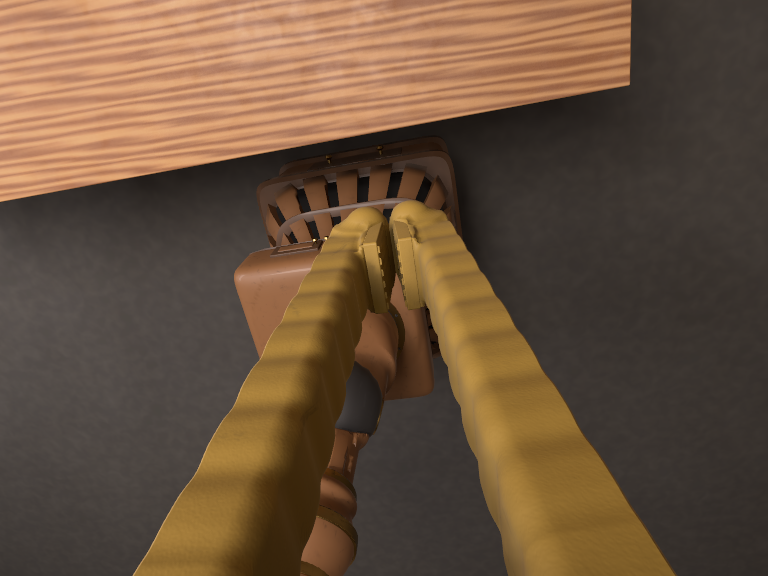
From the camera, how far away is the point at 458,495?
2.102 m

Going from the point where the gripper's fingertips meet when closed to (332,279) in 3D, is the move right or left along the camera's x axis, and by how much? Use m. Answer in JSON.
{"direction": "left", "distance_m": 0.022}

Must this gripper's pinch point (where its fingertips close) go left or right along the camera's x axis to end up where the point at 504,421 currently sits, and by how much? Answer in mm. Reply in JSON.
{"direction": "right", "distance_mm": 19}

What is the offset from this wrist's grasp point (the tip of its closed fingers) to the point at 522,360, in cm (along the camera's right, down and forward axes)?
(2.7, 3.5, -12.3)

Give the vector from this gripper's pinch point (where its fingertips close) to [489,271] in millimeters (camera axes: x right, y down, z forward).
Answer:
(358, -38, 1432)

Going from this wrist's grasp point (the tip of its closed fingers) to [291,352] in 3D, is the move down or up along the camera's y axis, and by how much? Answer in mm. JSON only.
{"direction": "down", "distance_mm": 36}

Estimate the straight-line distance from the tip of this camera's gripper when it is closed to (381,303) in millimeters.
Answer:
38

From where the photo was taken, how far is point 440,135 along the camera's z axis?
1490mm

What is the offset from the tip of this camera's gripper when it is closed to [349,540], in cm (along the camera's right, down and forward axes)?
(-4.6, 32.2, 34.9)

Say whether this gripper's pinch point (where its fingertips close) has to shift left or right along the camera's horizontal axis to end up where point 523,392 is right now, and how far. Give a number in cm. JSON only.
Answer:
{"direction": "right", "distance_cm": 2.4}

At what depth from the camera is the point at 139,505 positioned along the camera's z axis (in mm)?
2245

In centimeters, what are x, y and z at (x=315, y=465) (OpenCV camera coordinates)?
(-1.6, 4.2, 11.4)

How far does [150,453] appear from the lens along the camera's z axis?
2.106 m

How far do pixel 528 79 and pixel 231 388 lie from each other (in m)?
1.637

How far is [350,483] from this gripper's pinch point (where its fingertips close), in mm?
495

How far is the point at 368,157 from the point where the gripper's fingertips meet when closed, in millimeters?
1137

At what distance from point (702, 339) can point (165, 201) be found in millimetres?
1927

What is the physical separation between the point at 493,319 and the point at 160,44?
2.551ft

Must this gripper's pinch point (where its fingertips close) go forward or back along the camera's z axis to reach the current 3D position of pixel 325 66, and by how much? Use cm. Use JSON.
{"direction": "forward", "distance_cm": 48.0}

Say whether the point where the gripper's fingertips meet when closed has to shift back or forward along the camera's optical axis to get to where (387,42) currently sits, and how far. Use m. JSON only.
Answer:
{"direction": "forward", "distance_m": 0.462}
